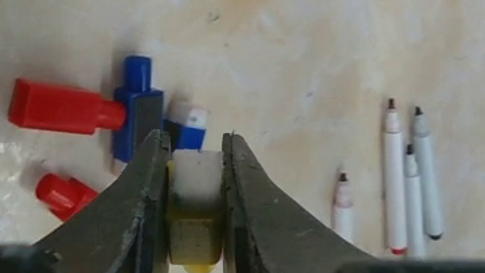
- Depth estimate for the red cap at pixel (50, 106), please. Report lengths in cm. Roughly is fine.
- It's 17 cm away.
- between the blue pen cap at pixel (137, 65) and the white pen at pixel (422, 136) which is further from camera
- I think the white pen.
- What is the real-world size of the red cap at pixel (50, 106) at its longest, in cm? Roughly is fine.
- I'd say 3 cm.
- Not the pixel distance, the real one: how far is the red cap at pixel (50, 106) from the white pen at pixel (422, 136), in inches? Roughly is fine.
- Around 8 in, point to point.
